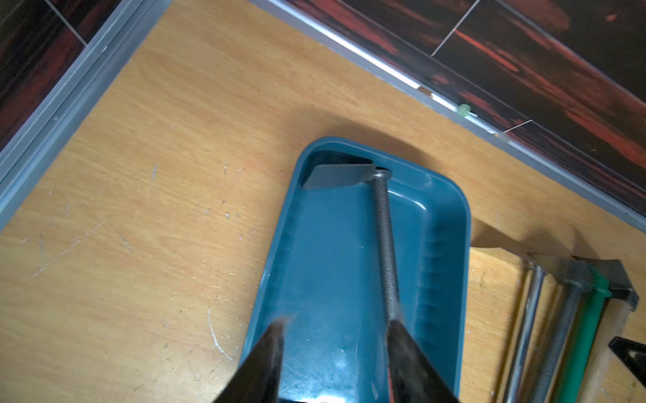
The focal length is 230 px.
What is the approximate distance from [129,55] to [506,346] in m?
0.72

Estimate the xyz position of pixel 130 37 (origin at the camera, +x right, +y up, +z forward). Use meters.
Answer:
(-0.286, 0.223, 0.325)

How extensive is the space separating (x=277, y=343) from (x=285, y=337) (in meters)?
0.24

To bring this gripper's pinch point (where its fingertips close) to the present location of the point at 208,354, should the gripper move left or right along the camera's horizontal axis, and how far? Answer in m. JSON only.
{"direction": "left", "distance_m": 0.146}

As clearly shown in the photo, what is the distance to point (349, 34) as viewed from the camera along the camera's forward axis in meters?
0.40

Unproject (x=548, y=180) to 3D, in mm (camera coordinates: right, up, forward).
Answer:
(459, 44, 473)

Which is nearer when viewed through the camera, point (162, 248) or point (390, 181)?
point (162, 248)

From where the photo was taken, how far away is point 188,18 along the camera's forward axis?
1.124 feet

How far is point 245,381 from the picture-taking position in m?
0.06

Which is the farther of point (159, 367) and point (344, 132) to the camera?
point (344, 132)

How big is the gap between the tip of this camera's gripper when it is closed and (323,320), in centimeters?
23.4

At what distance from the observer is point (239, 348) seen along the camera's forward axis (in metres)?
0.28

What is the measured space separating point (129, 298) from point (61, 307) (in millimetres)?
63

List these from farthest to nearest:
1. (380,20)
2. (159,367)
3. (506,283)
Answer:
(506,283)
(380,20)
(159,367)

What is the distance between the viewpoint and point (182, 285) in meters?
0.28

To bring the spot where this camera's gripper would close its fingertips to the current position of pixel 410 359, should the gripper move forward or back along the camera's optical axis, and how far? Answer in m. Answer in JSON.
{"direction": "back", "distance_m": 0.024}

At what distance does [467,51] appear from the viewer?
13.53 inches

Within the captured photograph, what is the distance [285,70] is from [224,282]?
31.4 centimetres

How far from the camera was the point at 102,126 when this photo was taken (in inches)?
11.39

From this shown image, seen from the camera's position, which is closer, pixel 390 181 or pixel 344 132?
pixel 390 181

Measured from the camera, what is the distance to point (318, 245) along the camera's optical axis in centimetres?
32.2

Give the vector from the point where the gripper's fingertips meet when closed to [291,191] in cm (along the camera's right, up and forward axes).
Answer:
(-4.2, 6.3, 15.8)

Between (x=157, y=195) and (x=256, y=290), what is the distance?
0.561 ft

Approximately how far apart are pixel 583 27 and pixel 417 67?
200mm

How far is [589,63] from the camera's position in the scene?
0.29m

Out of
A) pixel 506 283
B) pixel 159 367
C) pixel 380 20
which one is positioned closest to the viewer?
pixel 159 367

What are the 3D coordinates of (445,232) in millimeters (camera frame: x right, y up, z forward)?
(173, -42, 336)
